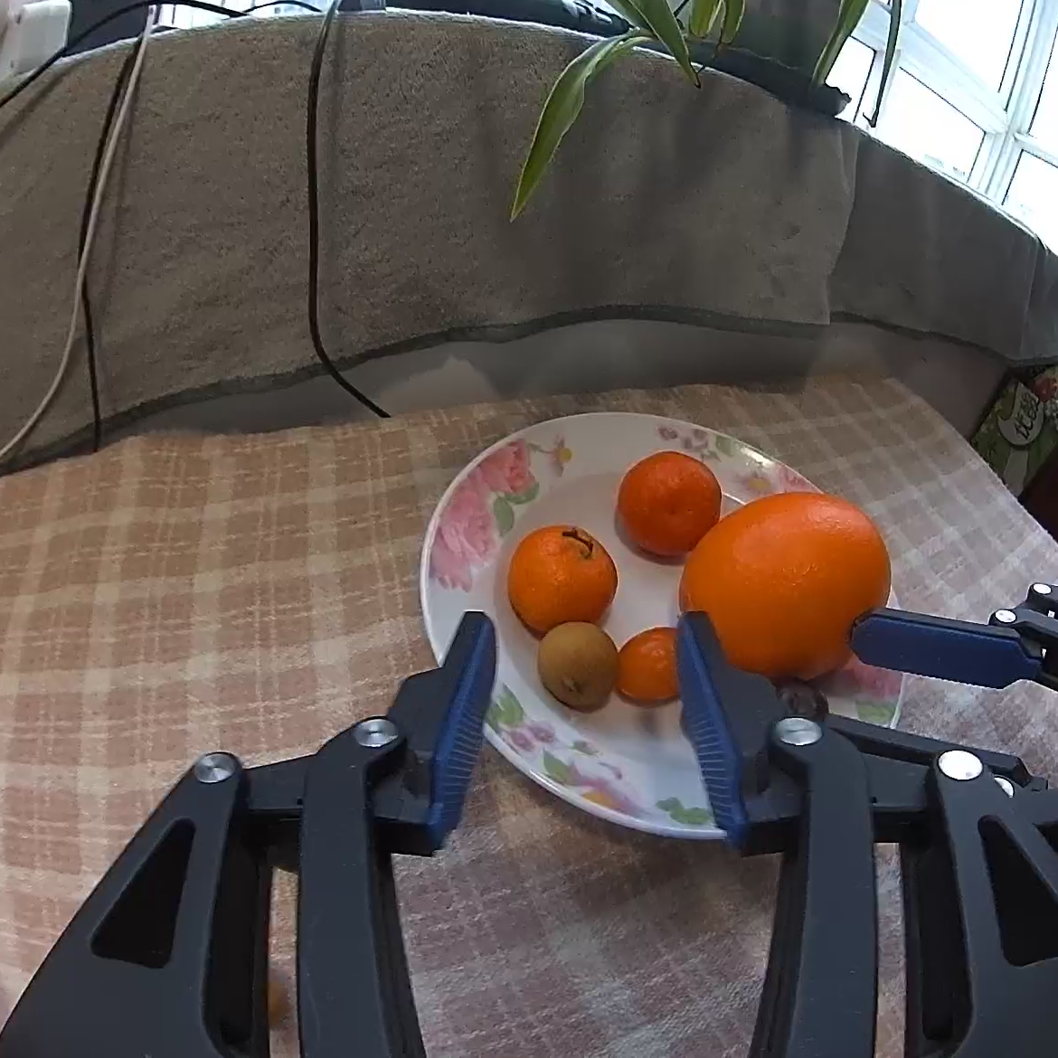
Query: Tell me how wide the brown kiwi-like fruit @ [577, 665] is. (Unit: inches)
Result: 1.0 in
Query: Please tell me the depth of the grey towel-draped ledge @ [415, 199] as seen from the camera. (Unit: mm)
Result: 221 mm
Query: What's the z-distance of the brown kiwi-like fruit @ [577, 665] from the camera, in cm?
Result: 15.8 cm
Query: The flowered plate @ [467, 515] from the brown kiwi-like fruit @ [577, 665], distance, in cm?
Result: 6.6 cm
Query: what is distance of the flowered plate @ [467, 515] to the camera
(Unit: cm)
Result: 19.1 cm
